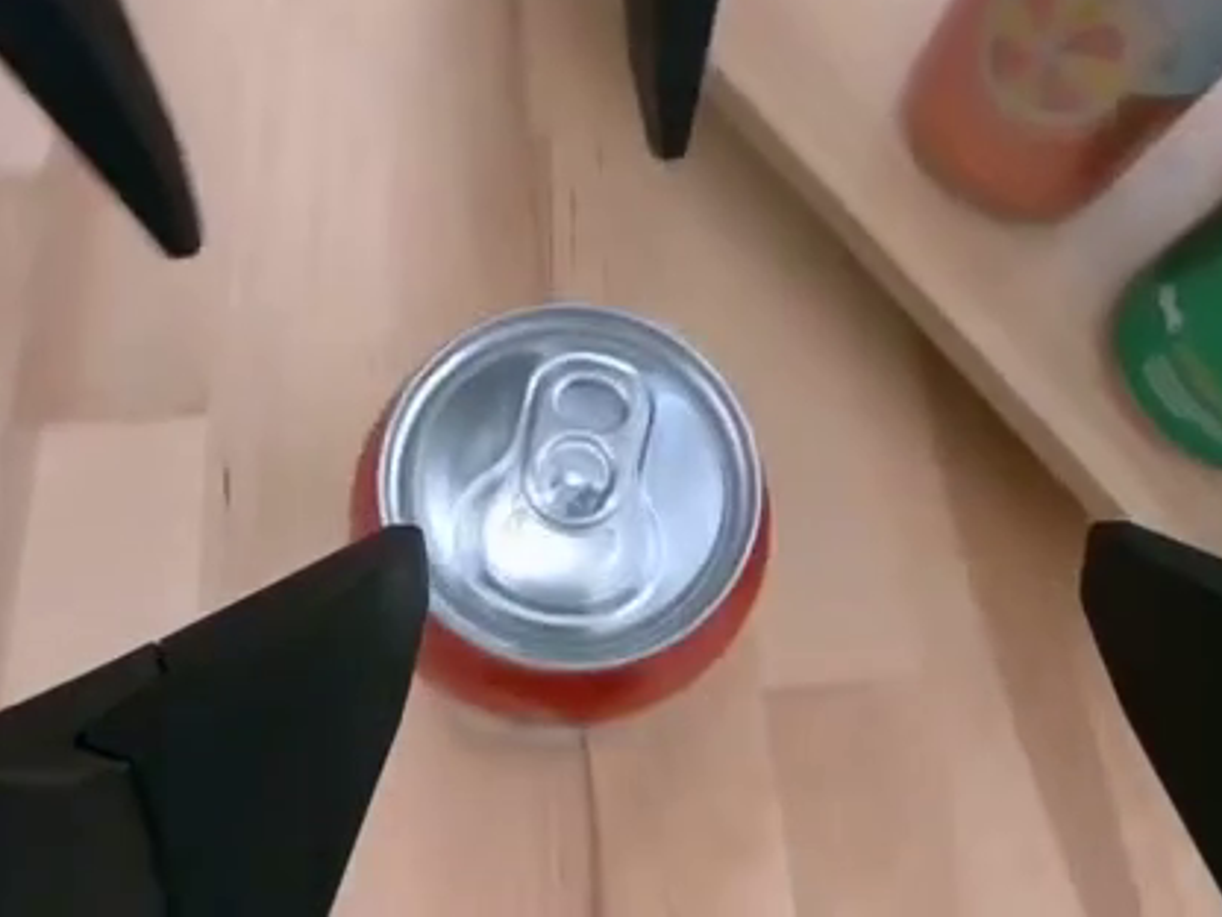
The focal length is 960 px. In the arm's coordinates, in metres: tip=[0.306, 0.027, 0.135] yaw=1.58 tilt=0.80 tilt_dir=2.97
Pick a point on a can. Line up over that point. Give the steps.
Can: pixel (568, 512)
Going straight down, the gripper lands at: (721, 604)
Offset right in the image ≈ -0.022 m
Offset up in the image ≈ 0.012 m
Image right, in the arm's axes = (cos(yaw), sin(yaw)) = (cos(1.58), sin(1.58)) = (-0.009, 1.000)
Image up, in the arm's axes = (-sin(yaw), cos(yaw)) = (-1.000, -0.009)
Move = offset right · image right + offset up · image up = -0.022 · (-0.009, 1.000) + 0.012 · (-1.000, -0.009) = (-0.012, -0.022) m
Target = tip + move = (0.306, 0.027) + (-0.012, -0.022) = (0.294, 0.005) m
Length of the move = √((-0.012)² + (-0.022)²) = 0.025 m
Lined up before moving (within 0.02 m)? 0.025 ≥ 0.02, so no
